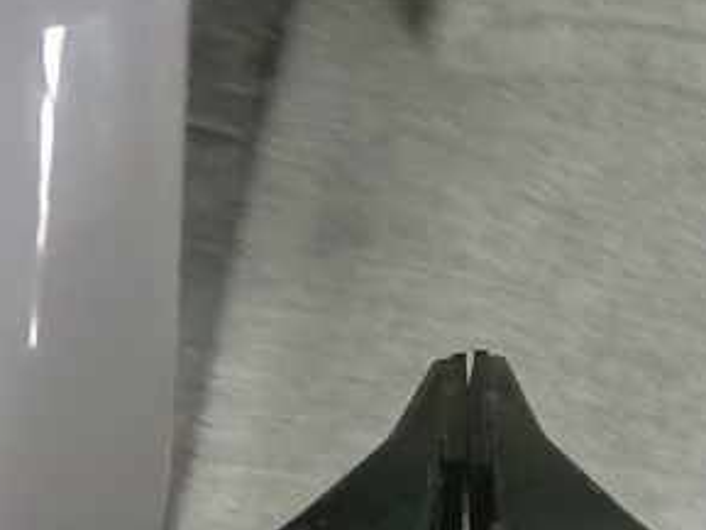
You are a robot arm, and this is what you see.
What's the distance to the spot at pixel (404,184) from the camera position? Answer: 16.8 centimeters.
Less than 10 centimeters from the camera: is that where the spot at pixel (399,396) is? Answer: No.
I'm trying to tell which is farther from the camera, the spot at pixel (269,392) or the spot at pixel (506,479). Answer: The spot at pixel (269,392).
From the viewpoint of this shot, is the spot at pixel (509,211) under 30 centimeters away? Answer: Yes.
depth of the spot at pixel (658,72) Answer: 16.7 centimeters.
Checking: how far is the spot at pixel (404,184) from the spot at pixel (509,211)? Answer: 2.0 centimeters.
